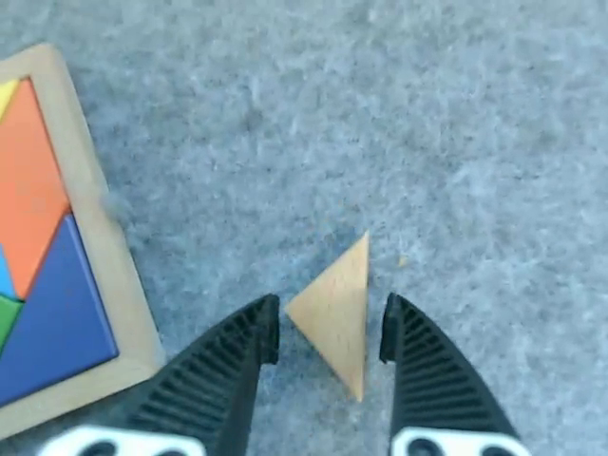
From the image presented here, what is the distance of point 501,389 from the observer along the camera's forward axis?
0.417ft

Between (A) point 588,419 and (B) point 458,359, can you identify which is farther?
(A) point 588,419

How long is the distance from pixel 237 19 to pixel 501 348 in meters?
0.140

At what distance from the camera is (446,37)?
0.476 feet

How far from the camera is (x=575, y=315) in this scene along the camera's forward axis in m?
0.128

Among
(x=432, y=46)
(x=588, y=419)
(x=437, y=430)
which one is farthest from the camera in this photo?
(x=432, y=46)

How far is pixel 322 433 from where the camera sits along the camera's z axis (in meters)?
0.129

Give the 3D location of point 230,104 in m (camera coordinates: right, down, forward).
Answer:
(-0.029, -0.043, 0.148)

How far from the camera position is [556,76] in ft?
0.457

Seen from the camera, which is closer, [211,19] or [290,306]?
[290,306]

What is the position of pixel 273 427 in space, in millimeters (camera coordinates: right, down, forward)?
(-13, 60, 131)

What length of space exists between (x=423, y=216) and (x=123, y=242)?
0.098 meters

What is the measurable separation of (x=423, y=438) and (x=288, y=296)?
68 millimetres

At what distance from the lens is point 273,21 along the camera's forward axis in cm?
15.2

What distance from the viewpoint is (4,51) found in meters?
0.160

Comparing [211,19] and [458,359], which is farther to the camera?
[211,19]

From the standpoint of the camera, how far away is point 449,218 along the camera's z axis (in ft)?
0.446

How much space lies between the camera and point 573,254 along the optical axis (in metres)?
0.131

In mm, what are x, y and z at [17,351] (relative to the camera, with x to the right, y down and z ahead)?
(-92, 38, 132)

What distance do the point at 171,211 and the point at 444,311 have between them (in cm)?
9.4

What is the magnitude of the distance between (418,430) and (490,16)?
13.3cm

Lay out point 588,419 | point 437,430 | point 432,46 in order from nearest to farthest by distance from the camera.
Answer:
point 437,430, point 588,419, point 432,46

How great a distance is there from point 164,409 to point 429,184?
99 mm
